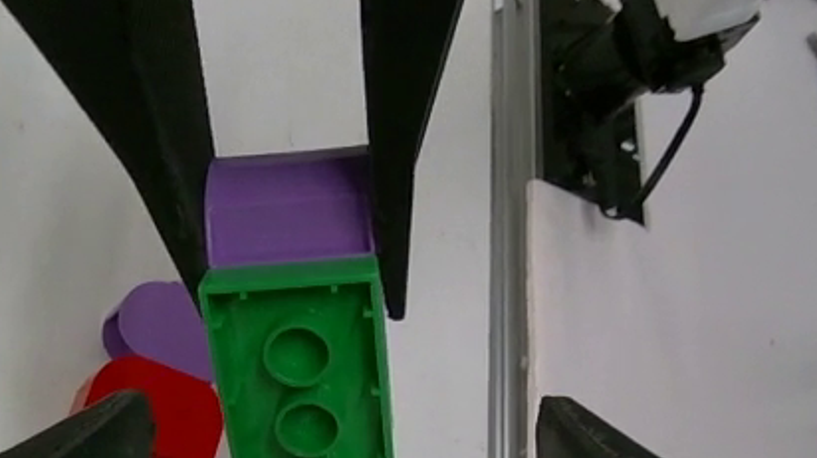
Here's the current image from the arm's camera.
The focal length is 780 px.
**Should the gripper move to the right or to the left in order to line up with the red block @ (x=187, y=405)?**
Left.

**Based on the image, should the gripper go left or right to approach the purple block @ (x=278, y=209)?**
Left.

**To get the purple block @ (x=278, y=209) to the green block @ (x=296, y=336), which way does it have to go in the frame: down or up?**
Down.

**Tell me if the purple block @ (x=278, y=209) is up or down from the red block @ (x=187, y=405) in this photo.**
Up.

